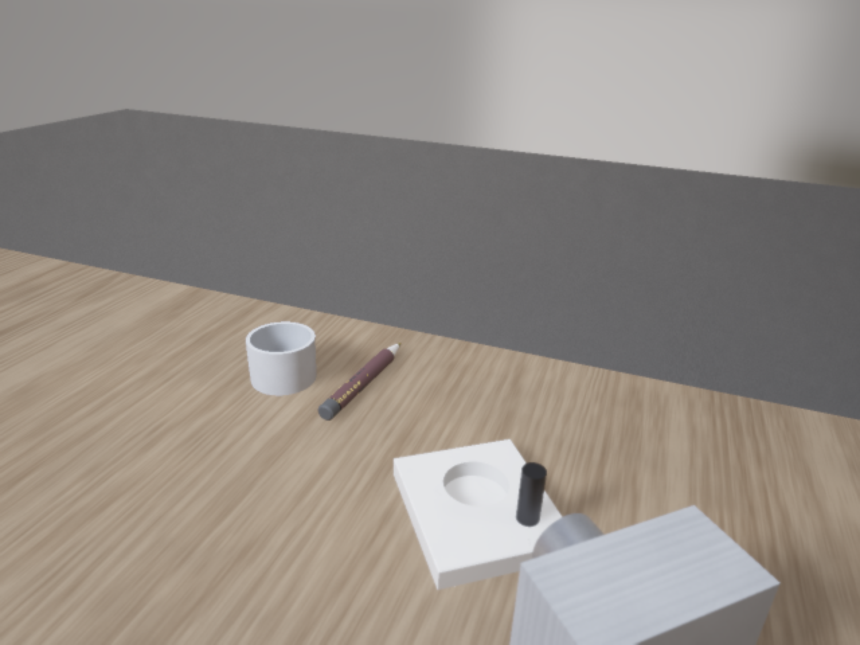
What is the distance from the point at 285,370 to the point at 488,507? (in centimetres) 14.0
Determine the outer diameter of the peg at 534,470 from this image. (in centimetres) 1.0
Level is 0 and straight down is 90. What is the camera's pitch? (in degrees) 27
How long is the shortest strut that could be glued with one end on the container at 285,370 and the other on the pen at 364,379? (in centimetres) 2.1
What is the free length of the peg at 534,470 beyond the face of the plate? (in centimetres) 2.5
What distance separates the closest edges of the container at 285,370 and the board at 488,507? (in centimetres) 8.8
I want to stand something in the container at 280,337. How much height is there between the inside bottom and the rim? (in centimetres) 2.3
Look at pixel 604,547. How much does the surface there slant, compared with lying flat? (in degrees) 0
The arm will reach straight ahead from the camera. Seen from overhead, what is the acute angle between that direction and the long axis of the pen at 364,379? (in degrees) 24
